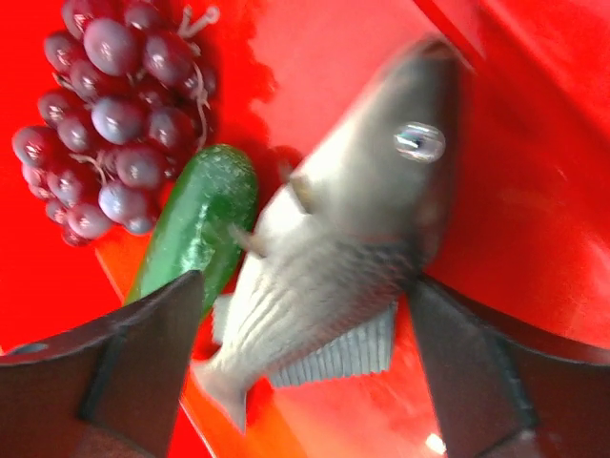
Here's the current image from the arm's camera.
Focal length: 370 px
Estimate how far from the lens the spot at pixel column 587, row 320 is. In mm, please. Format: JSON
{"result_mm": 122}

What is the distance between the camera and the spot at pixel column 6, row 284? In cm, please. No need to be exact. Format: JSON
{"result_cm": 24}

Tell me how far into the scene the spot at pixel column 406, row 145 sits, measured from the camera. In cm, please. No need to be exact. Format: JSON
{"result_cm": 10}

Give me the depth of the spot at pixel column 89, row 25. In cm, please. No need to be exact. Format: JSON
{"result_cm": 16}

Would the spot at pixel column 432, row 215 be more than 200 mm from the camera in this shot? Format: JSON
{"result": false}

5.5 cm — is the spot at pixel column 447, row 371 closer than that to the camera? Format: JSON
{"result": false}

